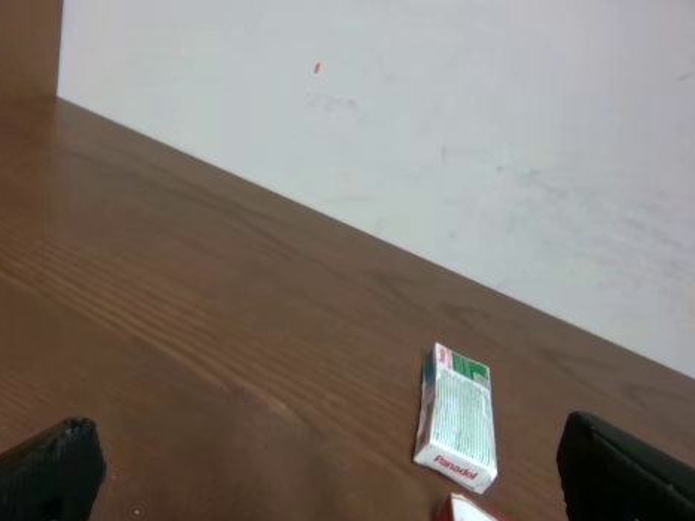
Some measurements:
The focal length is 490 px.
**I want a half-size crop that excludes the green-and-white box at column 456, row 451. Which half do I discard, left or right?**
right

**Sliding the red packet at column 466, row 514 straight sideways out of the frame, which way is the longer trip, left or right?**
left

